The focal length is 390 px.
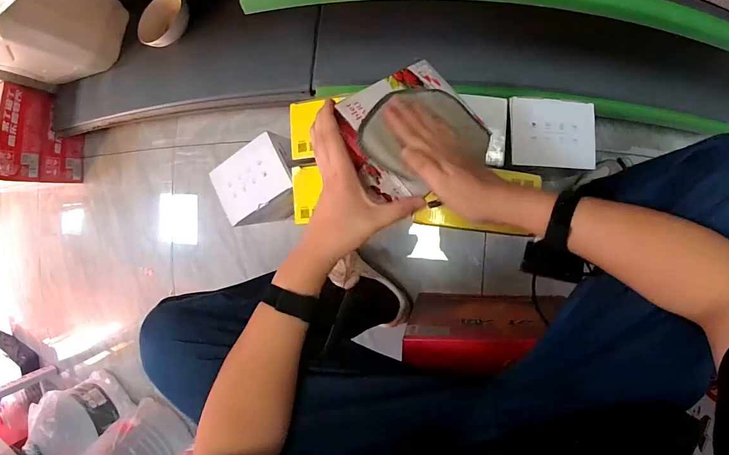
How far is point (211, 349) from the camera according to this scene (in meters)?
0.398

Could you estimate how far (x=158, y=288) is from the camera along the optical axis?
105.0 centimetres

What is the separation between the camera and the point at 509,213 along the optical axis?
37.7 centimetres

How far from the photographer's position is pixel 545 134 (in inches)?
22.70

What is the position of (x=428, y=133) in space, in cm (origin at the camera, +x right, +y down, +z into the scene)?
(7.5, -11.4, 46.0)

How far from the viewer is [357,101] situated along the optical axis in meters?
0.456

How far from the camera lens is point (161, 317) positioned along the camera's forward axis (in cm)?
42.5

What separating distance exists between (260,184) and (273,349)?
1.262 ft

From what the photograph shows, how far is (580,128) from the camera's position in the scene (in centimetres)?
56.2

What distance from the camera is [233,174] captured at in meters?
0.694

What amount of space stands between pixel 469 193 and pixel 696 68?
2.445 feet

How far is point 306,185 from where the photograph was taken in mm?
642

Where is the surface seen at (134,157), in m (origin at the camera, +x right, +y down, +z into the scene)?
(-0.721, -0.217, 1.056)

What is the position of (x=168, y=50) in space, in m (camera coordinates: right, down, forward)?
(-0.515, -0.444, 0.840)
